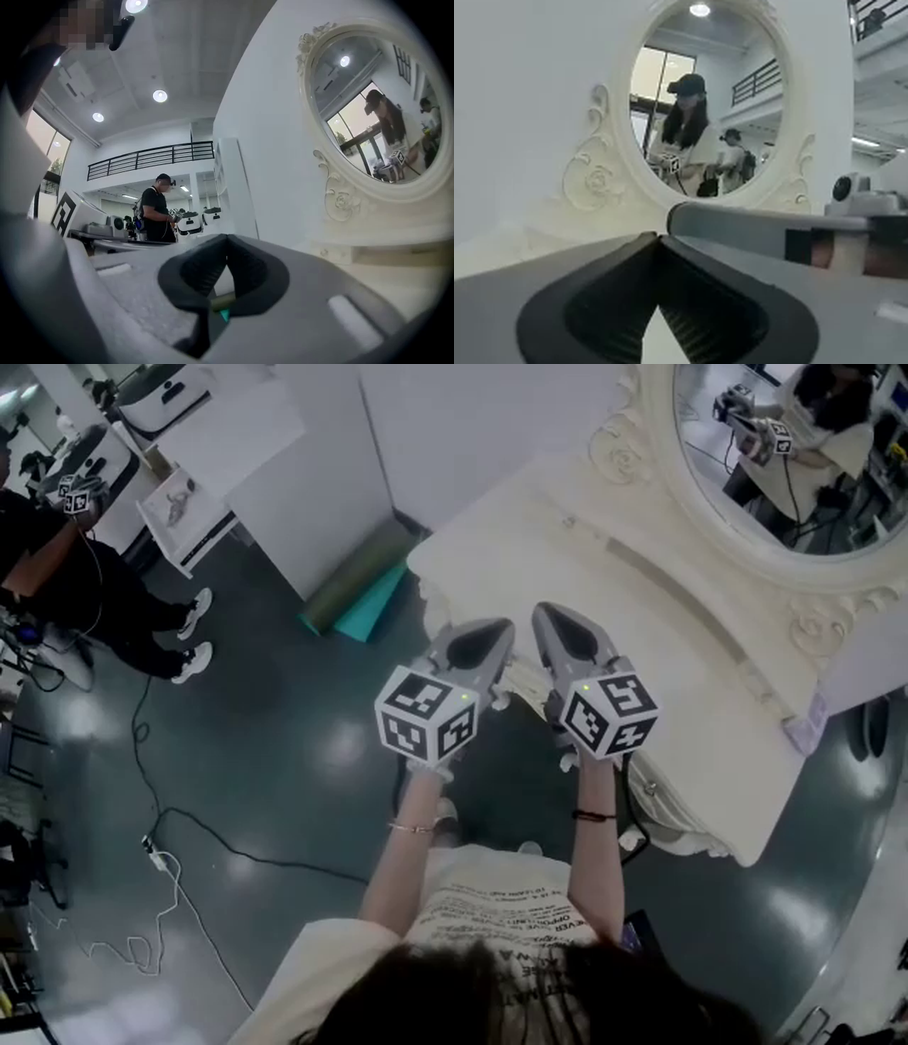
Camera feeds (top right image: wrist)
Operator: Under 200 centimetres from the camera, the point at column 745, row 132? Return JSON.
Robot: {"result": true}
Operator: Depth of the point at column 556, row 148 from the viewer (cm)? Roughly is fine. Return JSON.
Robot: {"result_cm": 58}
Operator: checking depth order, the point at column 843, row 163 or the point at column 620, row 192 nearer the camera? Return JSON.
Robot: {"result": "point at column 620, row 192"}
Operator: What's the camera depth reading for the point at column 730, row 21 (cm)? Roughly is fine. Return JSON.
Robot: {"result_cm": 65}
